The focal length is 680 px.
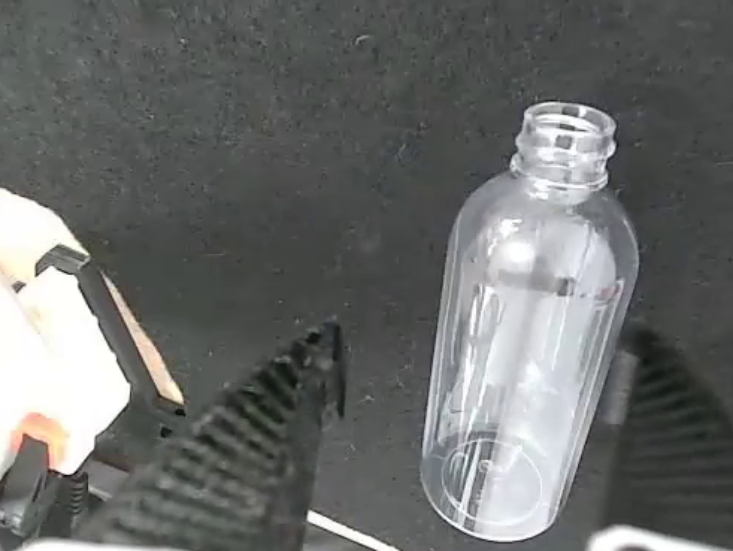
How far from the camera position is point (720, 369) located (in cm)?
17.9

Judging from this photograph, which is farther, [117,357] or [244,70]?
[117,357]

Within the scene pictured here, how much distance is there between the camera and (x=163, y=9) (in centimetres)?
16.8

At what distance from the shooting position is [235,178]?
7.44 inches

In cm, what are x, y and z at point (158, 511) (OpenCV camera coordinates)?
(-2.6, 3.0, 8.9)

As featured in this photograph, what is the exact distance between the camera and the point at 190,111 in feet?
0.596

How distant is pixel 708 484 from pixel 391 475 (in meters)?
0.156

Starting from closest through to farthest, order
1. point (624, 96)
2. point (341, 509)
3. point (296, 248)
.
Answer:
point (624, 96)
point (296, 248)
point (341, 509)

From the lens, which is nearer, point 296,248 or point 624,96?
point 624,96

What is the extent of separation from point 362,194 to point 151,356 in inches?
4.10

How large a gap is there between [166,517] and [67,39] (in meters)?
0.140

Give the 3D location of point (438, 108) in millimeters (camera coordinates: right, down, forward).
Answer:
(17, -40, 162)

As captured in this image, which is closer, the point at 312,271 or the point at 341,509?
the point at 312,271

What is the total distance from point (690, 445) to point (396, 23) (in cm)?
10.8

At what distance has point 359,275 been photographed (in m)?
0.196

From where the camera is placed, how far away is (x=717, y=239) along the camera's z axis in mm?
161

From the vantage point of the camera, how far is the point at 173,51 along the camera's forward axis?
0.568ft

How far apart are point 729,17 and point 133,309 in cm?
18.7

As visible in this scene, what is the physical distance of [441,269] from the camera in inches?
7.38

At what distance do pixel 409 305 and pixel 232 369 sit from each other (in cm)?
7.0

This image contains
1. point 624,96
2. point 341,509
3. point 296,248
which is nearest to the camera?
point 624,96

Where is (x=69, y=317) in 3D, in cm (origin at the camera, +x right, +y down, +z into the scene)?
(-9.8, 1.4, 23.1)

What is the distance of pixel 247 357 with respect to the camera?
0.226 meters
